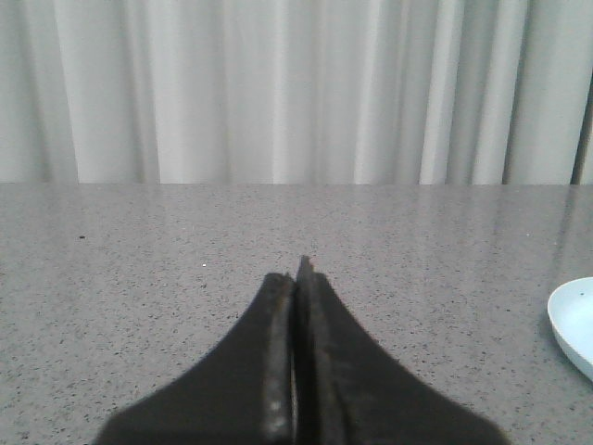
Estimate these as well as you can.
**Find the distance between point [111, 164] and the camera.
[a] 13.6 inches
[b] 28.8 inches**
b

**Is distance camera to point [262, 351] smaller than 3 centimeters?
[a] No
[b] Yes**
a

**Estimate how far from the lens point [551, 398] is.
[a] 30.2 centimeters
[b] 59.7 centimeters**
a

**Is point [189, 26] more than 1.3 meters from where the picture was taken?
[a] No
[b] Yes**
a

